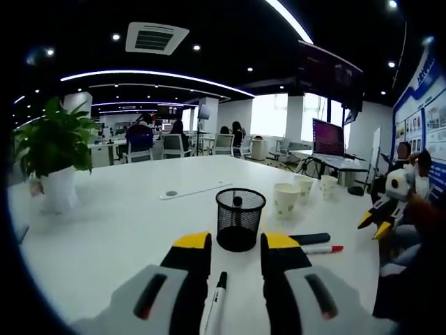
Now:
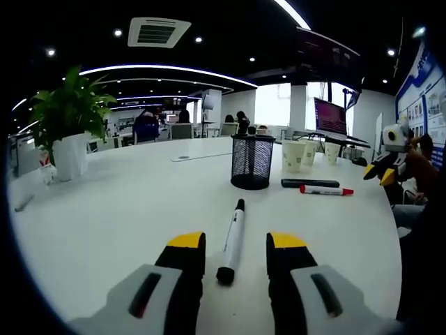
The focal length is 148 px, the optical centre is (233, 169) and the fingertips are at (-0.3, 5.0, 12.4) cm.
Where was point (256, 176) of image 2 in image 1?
[242, 232]
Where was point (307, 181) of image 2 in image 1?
[297, 236]
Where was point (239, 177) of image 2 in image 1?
[225, 232]
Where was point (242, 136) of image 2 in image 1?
[228, 207]
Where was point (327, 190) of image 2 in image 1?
[315, 250]
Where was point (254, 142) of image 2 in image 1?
[240, 212]
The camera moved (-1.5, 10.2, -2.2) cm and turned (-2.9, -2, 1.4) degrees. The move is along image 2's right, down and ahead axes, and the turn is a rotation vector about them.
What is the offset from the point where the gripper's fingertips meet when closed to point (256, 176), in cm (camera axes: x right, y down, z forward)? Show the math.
In image 1: (242, 232)
Lens distortion: too large to triangulate
Depth ≈ 27.1 cm
Right of the camera = (x − centre x) × depth ÷ focal length = (256 − 233) × 27.1 ÷ 148 = 4.2 cm
Down from the camera = (y − centre y) × depth ÷ focal length = (176 − 169) × 27.1 ÷ 148 = 1.3 cm
Offset = (right, down, depth) − fingertips = (4.2, 1.3, 27.1) − (-0.3, 5.0, 12.4) = (4.5, -3.7, 14.7) cm
If I closed now, would that point be between the fingertips? no
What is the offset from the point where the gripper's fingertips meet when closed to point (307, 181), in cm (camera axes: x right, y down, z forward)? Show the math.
In image 1: (297, 236)
Lens distortion: too large to triangulate
Depth ≈ 28.8 cm
Right of the camera ≈ 16.0 cm
Down from the camera ≈ 2.5 cm
Offset = (right, down, depth) − fingertips = (16.0, 2.5, 28.8) − (-0.3, 5.0, 12.4) = (16.3, -2.5, 16.4) cm
If I closed now, would that point be between the fingertips? no
